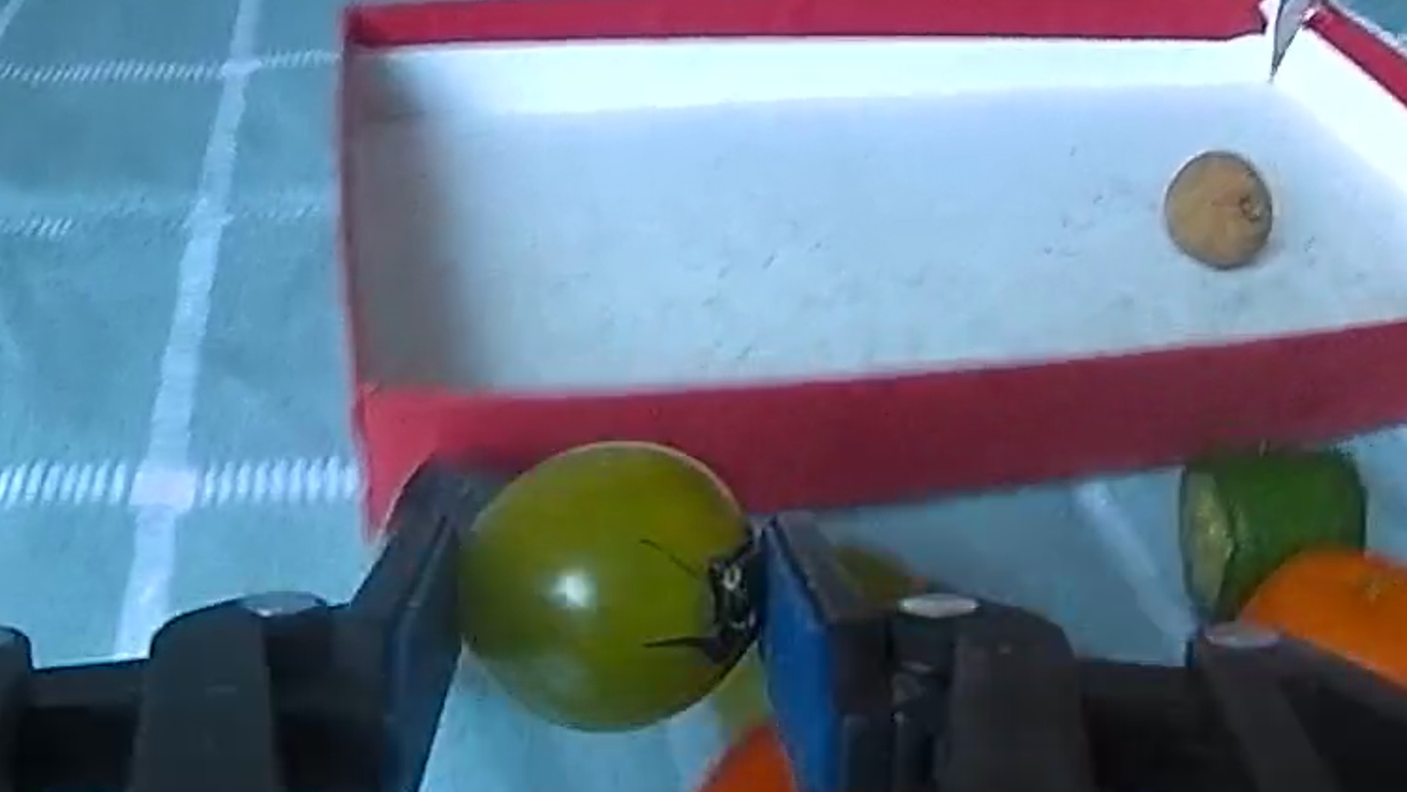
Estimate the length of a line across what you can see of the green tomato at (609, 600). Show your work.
Actual span ≈ 3.1 cm
Endpoints: (609, 443), (609, 731)
Span in the image = 731 − 443 = 288 px
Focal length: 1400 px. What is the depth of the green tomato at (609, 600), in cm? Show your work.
Distance from the camera = focal length × actual span / span in the image = 1400 × 3.1 / 288 = 15.1 cm
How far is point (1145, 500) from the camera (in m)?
0.26
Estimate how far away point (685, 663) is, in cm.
13.9
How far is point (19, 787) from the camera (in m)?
0.08
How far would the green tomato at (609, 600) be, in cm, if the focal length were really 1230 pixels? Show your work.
Distance from the camera = focal length × actual span / span in the image = 1230 × 3.1 / 288 = 13.2 cm
